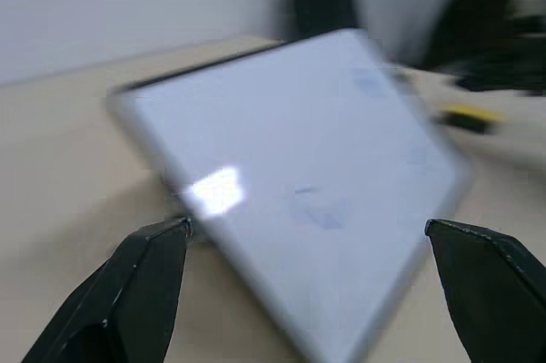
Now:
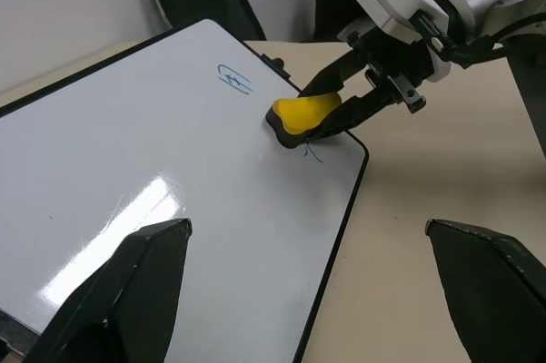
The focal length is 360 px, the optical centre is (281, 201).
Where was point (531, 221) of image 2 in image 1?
out of view
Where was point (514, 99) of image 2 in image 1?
out of view
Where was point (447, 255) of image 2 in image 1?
on the gripper
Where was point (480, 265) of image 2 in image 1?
on the gripper
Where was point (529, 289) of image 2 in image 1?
on the gripper
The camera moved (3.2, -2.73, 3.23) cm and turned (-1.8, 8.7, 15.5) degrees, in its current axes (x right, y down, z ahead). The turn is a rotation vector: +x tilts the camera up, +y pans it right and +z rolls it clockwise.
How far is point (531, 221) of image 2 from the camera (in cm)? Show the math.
Match in image 1: out of view, so can't triangulate
Depth by eye ≈ 28.0 cm
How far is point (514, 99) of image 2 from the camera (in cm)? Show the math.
Match in image 1: out of view, so can't triangulate
Depth by eye ≈ 43.7 cm
